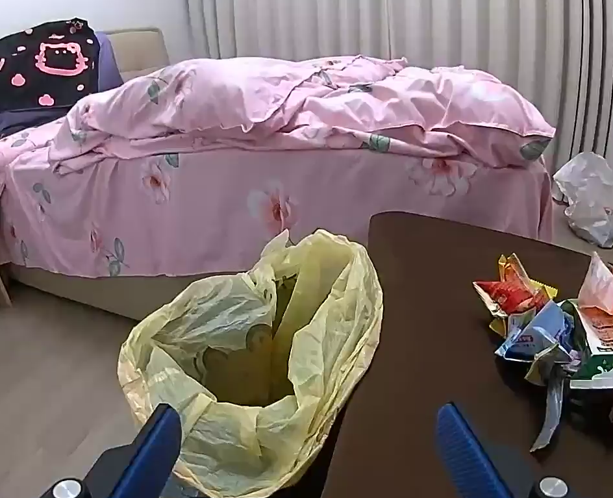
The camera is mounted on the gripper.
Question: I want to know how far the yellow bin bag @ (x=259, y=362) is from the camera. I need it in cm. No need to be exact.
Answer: I'd estimate 37 cm.

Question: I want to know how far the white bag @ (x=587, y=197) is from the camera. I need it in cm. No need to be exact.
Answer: I'd estimate 157 cm.

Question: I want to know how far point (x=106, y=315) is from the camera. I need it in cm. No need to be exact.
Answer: I'd estimate 123 cm.

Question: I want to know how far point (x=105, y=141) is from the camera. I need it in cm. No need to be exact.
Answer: I'd estimate 88 cm.

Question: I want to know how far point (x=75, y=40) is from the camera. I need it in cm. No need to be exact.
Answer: I'd estimate 164 cm.

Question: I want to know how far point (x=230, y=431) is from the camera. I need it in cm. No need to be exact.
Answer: I'd estimate 26 cm.

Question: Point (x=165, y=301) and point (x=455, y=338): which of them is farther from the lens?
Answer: The farther one is point (x=165, y=301).

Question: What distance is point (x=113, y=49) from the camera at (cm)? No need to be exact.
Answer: 190 cm.

